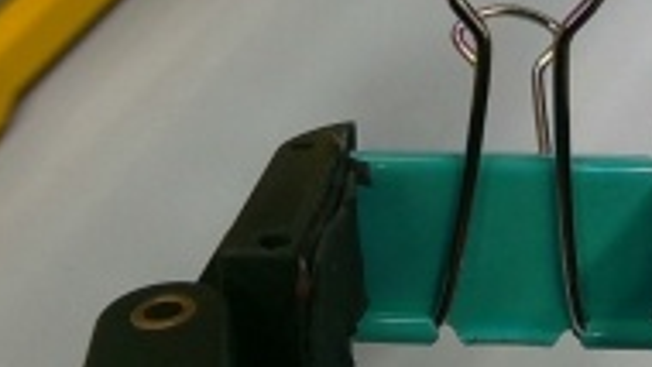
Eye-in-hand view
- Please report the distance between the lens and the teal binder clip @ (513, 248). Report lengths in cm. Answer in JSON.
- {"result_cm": 9.0}
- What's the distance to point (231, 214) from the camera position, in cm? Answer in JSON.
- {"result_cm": 20.8}
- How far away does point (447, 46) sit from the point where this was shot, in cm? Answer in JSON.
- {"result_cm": 21.5}
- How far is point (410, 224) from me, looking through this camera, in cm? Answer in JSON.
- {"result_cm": 9.3}
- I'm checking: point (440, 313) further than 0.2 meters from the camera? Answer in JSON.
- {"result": false}
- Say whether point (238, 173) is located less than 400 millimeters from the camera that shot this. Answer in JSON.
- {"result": true}
